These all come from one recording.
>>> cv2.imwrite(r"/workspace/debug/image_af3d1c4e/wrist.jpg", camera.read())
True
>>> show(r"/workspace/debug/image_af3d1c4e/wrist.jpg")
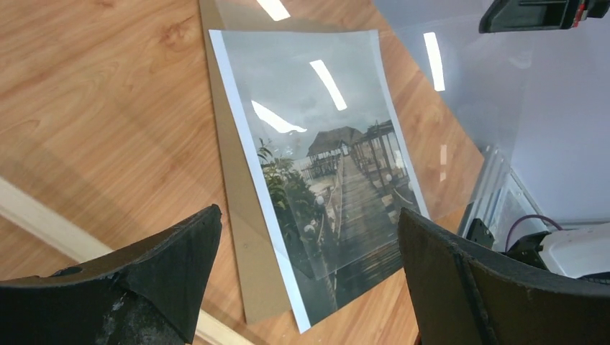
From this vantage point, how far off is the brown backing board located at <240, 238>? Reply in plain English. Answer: I'd say 36.7 centimetres.
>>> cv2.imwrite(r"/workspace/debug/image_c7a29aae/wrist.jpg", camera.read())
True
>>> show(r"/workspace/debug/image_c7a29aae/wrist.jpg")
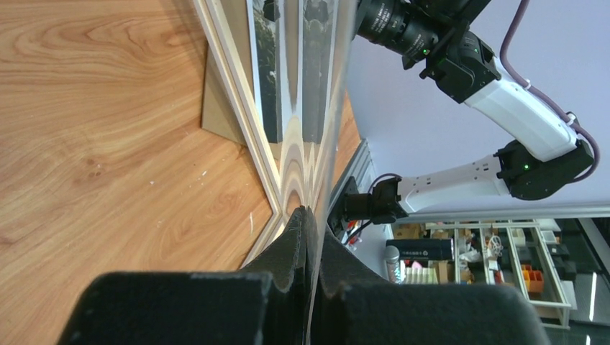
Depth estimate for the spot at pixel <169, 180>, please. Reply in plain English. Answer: Close to 32.5 centimetres.
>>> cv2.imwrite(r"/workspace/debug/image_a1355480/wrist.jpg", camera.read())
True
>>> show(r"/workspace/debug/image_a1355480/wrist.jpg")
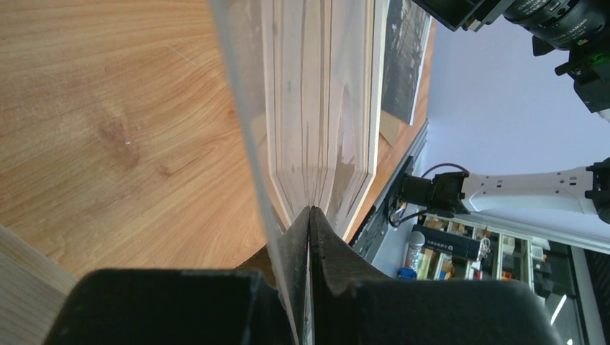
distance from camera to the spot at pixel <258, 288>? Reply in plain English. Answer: The depth is 3.3 centimetres.
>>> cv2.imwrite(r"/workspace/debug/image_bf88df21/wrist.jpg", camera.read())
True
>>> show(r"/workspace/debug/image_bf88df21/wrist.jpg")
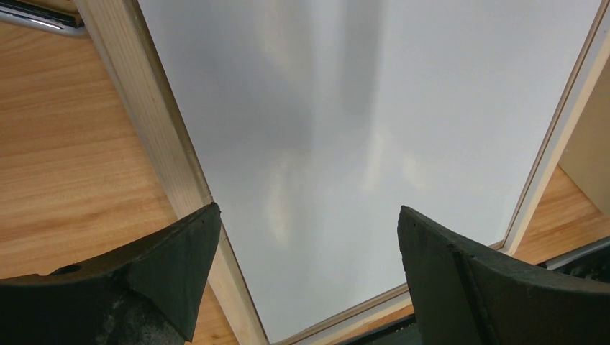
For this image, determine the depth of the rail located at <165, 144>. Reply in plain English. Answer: 14.7 centimetres from the camera.
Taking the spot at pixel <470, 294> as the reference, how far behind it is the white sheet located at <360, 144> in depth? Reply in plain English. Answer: It's 12.8 centimetres farther away.
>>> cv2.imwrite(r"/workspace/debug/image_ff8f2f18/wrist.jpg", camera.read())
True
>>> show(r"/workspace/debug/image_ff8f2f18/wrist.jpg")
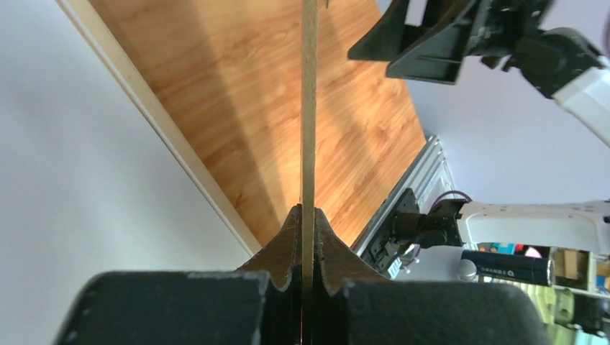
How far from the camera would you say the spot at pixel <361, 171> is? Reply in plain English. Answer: It's about 59.2 centimetres away.
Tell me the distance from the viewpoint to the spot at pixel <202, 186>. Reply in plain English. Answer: The spot at pixel <202, 186> sits about 36.4 centimetres away.
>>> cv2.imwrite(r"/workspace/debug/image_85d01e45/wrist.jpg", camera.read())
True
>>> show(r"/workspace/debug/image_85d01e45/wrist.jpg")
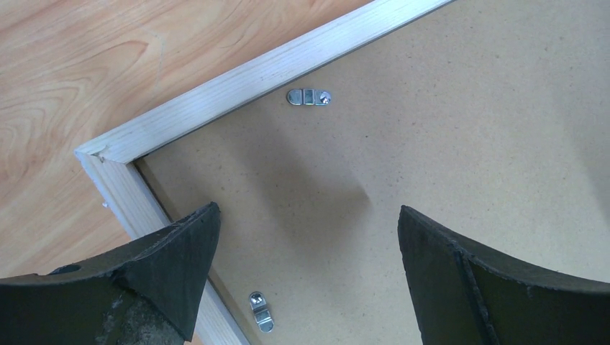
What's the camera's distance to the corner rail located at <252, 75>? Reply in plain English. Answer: The camera is 14.4 centimetres from the corner rail located at <252, 75>.
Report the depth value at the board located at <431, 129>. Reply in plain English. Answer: The depth is 18.6 centimetres.
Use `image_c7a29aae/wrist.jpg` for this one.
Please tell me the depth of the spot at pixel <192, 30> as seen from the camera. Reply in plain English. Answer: The depth is 37.3 centimetres.
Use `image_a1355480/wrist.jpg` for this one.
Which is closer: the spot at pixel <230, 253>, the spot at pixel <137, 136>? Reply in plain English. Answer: The spot at pixel <137, 136>, by the look of it.
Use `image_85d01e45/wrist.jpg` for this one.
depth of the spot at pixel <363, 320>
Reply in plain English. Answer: It's 18.8 centimetres away.
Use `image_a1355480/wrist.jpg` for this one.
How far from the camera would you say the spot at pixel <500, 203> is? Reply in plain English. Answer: It's roughly 57.2 centimetres from the lens.
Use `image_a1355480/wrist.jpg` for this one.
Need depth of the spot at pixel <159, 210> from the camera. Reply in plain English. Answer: Roughly 17.1 centimetres from the viewpoint.
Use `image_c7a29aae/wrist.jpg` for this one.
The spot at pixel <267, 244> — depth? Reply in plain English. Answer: It's 46.0 centimetres away.
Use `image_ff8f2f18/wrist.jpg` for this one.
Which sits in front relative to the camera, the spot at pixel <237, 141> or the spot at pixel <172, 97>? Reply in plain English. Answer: It's the spot at pixel <172, 97>.
